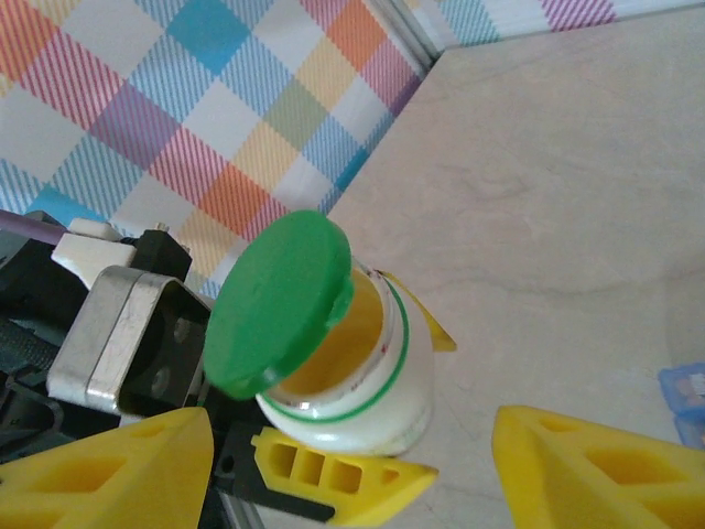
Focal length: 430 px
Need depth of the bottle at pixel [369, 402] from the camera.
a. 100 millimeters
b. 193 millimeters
a
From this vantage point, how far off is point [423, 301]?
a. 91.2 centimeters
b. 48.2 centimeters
b
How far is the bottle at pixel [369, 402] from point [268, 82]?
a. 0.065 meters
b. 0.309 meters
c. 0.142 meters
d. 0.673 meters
d
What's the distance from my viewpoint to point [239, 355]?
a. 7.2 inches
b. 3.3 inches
b
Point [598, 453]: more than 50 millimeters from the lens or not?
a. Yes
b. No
a
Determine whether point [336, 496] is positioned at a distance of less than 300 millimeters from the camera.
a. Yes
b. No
a
